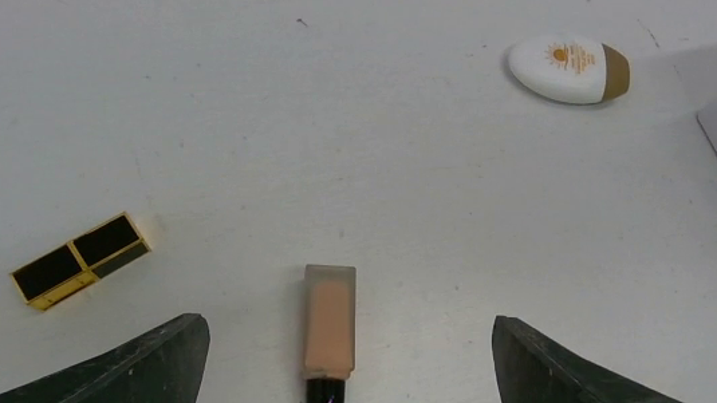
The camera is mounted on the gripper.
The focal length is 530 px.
On which side, left or right, of the fingers is the black cap?
left
Along the approach direction, how far is the black cap past the fingertips? [m] Digits only.
0.057
